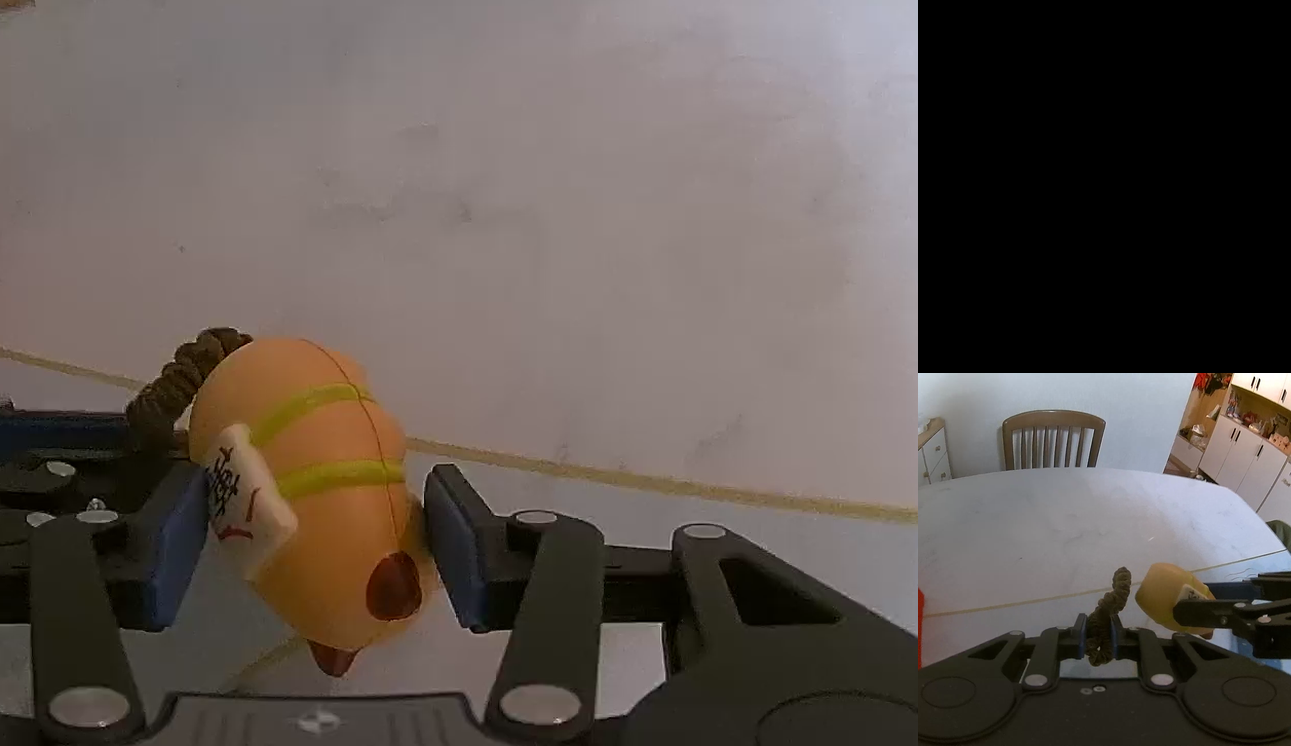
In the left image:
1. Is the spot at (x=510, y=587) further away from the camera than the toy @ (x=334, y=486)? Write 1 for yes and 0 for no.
0
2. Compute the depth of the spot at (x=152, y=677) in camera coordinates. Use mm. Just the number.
192
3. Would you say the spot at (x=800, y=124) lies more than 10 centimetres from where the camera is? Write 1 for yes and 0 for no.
1
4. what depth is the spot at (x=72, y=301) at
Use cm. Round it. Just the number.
29
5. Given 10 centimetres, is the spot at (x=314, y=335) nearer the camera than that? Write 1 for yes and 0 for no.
0
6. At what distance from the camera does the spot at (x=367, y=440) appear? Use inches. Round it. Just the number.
5
